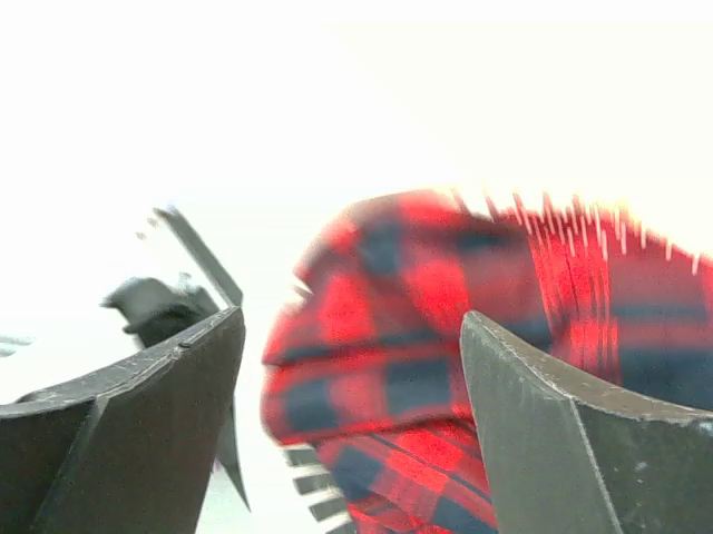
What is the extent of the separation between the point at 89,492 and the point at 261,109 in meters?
0.733

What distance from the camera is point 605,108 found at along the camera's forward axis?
464 millimetres

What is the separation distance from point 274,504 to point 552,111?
473mm

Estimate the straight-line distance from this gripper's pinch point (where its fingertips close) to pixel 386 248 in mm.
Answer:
158

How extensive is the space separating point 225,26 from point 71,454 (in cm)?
69.0

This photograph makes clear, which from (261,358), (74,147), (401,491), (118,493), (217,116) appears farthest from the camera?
(217,116)

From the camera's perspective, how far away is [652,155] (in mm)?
297

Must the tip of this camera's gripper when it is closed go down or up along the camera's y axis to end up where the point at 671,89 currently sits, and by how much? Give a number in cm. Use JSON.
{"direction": "up", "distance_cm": 19.7}

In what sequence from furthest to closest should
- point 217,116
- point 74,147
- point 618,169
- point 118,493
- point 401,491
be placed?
point 217,116, point 74,147, point 618,169, point 401,491, point 118,493

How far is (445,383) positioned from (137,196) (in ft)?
1.996

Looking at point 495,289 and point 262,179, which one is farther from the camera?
point 262,179

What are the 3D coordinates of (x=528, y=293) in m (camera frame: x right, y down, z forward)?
(0.096, 0.017, 0.256)

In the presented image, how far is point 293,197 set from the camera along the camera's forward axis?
62.3 cm

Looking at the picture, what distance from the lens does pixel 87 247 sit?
0.687 metres

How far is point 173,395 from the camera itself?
0.314ft

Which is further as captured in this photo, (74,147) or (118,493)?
(74,147)

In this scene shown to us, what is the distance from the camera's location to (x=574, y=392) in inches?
3.06

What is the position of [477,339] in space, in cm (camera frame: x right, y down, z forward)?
(3.2, 2.2, 12.6)

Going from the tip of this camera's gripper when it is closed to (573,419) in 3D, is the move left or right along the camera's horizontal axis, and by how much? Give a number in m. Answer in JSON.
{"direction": "right", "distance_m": 0.038}

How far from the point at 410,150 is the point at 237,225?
277 millimetres

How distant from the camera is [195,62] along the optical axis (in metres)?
0.625

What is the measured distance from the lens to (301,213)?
1.987 ft

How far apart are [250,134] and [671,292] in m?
0.644

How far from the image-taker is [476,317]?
13.2 centimetres

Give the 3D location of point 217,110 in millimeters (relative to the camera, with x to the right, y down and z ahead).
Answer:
(-231, -242, 683)

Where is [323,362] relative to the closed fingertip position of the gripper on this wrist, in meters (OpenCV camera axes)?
(-0.025, 0.054, 0.175)

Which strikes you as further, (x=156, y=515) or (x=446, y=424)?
(x=446, y=424)
